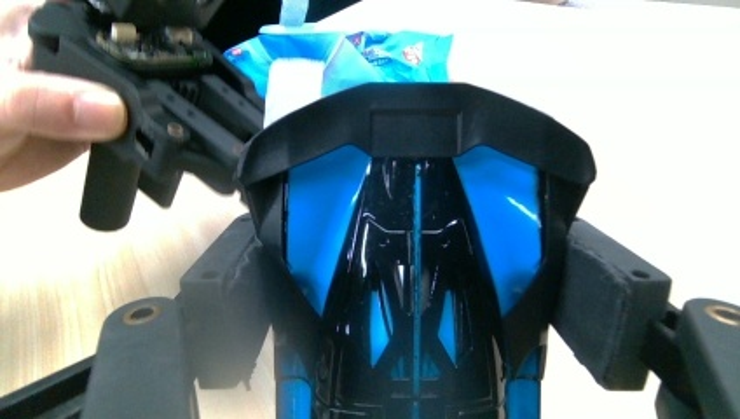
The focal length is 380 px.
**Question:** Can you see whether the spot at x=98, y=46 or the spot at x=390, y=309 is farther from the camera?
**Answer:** I think the spot at x=98, y=46.

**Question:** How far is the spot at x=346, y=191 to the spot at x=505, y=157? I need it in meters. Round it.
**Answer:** I get 0.03 meters.

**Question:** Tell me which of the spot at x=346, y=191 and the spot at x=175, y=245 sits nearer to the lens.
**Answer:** I'd say the spot at x=346, y=191.

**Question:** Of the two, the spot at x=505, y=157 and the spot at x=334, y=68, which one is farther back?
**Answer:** Farther: the spot at x=334, y=68

